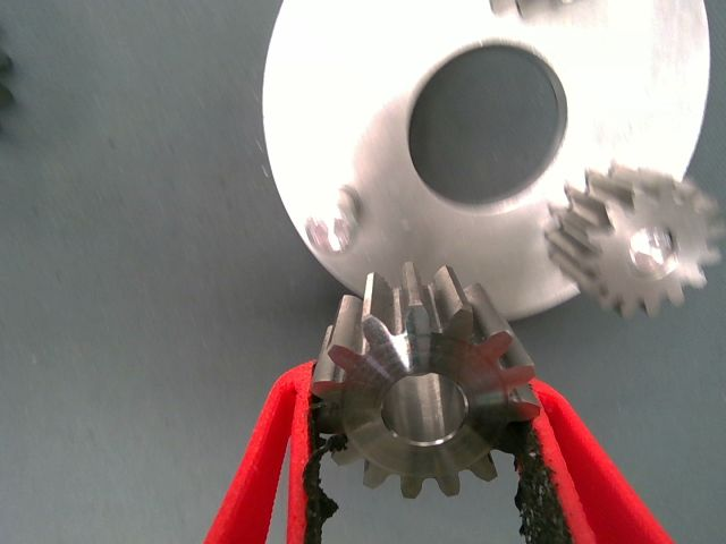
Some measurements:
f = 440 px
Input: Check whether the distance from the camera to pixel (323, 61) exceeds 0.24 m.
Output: No
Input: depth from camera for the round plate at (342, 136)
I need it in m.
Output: Approx. 0.144 m
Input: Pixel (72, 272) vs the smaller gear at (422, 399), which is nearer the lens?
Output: The smaller gear at (422, 399)
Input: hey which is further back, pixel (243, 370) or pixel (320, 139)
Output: Pixel (243, 370)
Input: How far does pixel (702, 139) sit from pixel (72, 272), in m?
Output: Approx. 0.231 m
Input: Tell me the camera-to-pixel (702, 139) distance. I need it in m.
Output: Approx. 0.152 m
